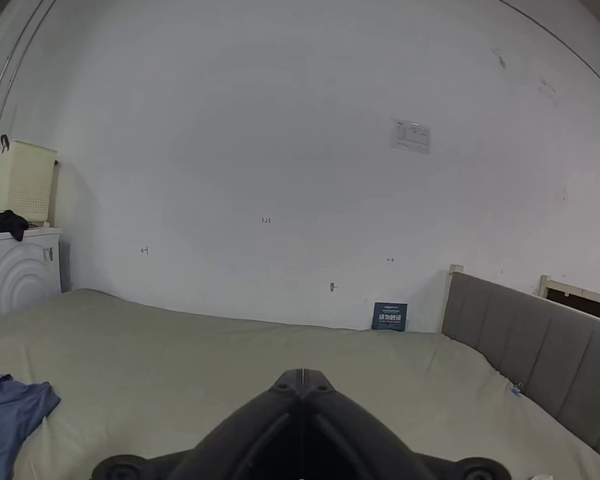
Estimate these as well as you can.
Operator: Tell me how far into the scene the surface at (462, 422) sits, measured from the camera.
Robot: 0.44 m
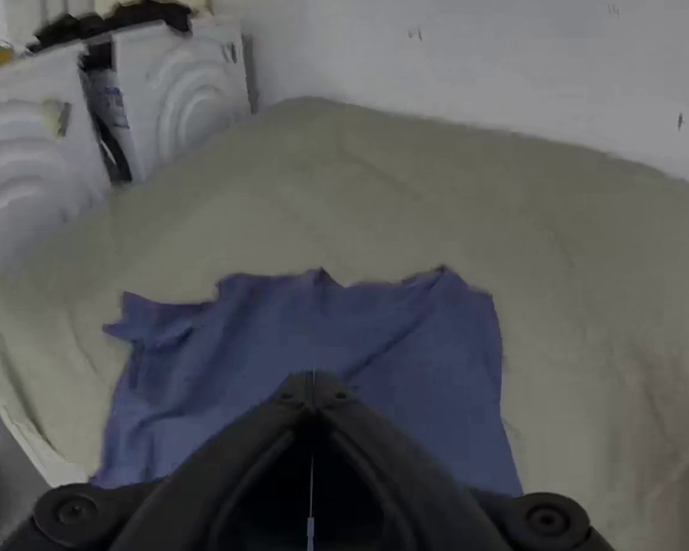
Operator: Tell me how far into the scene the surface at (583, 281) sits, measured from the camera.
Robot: 0.42 m
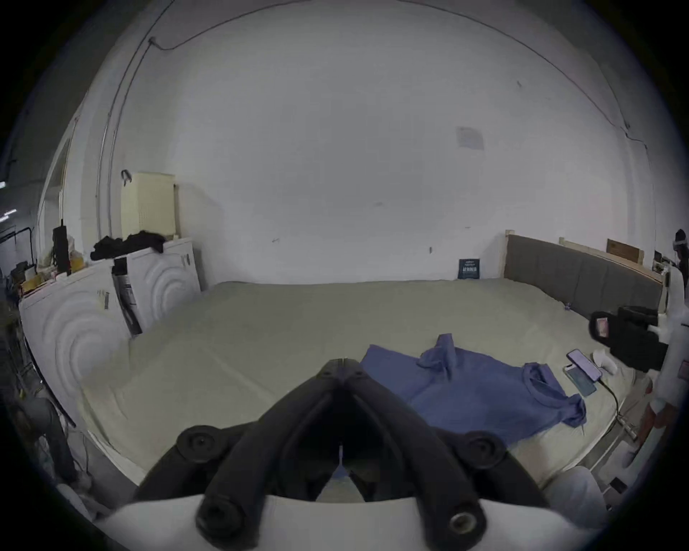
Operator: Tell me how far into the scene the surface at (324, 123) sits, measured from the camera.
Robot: 1.02 m
